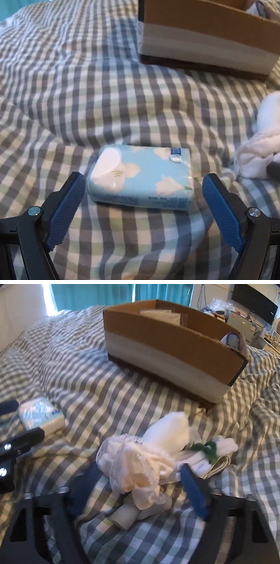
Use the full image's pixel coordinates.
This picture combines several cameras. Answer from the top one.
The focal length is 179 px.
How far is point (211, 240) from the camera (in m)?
0.103
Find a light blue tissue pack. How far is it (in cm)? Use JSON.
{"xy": [141, 176], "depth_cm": 12.0}
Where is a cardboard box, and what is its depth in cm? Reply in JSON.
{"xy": [210, 29], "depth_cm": 17.7}
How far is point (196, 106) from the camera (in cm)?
19.5
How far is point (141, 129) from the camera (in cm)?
17.2
